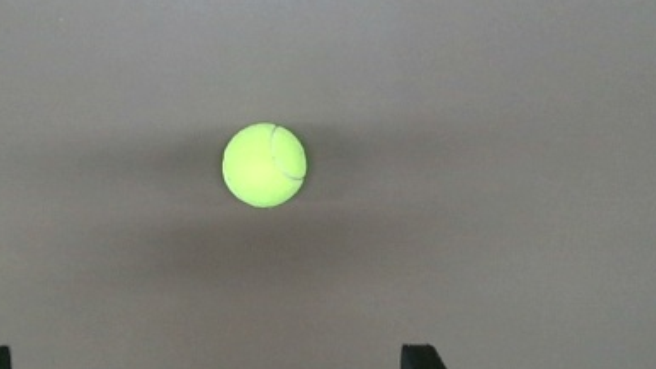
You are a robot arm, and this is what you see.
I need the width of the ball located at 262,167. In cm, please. 6.4 cm
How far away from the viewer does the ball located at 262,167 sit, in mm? 486 mm
